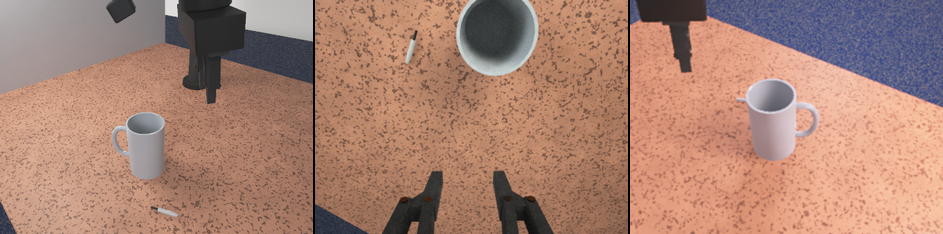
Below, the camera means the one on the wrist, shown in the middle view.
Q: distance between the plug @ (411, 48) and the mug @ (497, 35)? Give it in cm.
~12.4 cm.
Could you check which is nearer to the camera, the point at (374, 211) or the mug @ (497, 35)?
The mug @ (497, 35).
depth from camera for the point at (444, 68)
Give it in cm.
~30.2 cm.
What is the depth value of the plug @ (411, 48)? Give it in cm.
~28.2 cm.
